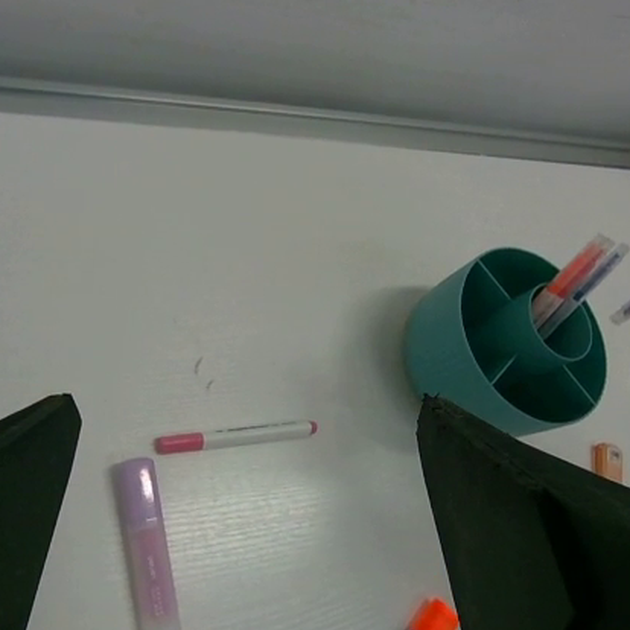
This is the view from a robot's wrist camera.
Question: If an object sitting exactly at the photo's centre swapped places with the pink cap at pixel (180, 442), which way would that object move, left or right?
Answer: left

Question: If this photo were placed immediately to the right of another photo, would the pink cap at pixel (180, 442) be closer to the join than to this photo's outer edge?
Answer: yes

